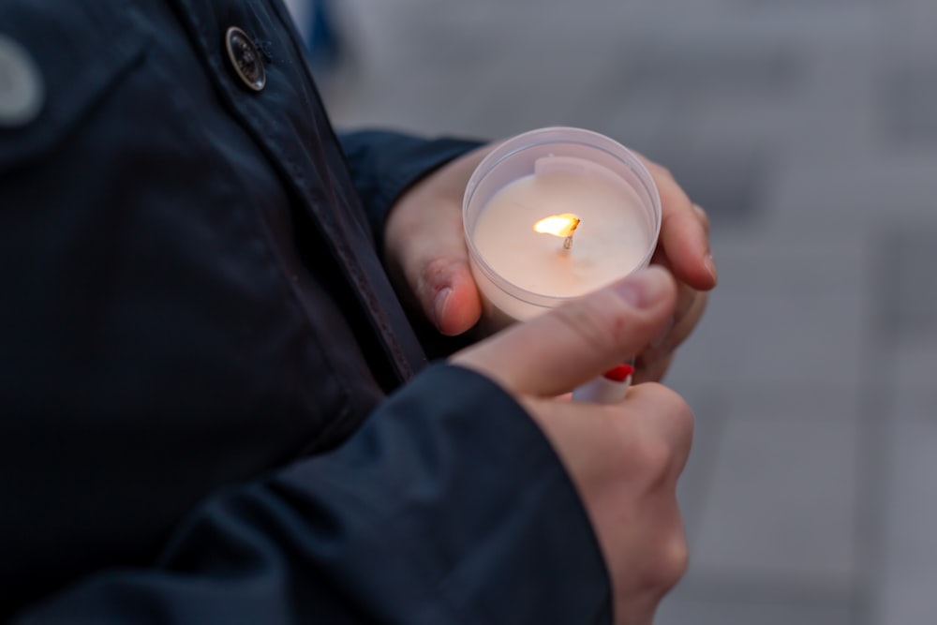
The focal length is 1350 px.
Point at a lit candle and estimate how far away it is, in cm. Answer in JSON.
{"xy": [557, 221], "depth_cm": 43.0}
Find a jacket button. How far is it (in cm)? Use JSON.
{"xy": [245, 59], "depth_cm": 36.7}
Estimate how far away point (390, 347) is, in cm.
38.7
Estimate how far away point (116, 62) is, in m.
0.33
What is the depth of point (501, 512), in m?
0.33
